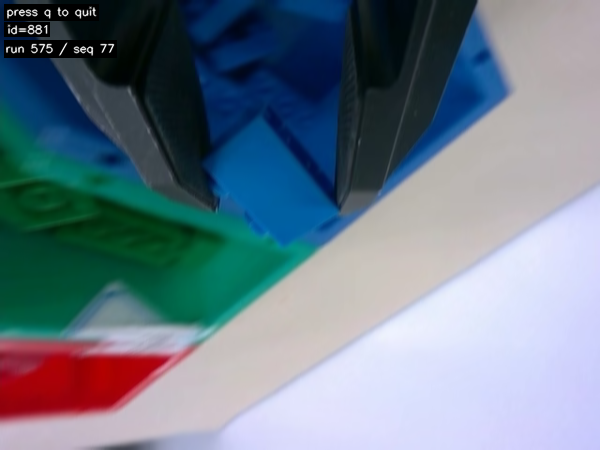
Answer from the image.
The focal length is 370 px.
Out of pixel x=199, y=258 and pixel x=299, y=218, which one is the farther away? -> Pixel x=199, y=258
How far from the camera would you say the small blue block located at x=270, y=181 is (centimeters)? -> 9.0 centimetres
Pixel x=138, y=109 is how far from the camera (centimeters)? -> 6.0 centimetres
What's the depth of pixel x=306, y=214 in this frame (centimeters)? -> 9.8 centimetres
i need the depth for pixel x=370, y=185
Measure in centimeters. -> 7.9 centimetres
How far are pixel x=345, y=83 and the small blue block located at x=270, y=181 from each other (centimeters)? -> 2.9 centimetres
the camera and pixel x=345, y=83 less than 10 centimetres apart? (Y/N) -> Y
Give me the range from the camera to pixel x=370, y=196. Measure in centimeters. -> 8.6 centimetres
